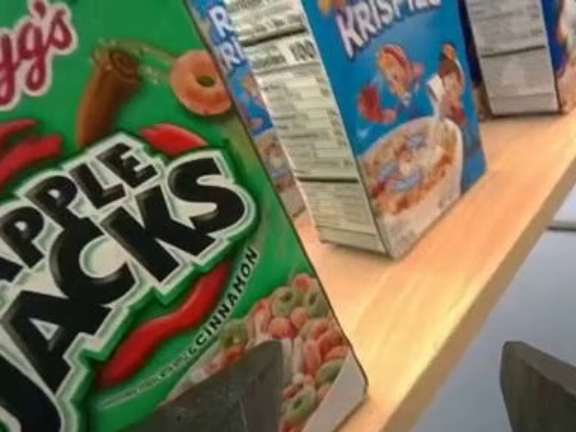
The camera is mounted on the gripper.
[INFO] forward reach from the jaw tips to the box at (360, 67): 7.1 centimetres
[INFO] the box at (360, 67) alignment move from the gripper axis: left: 0.7 centimetres, then up: 6.5 centimetres
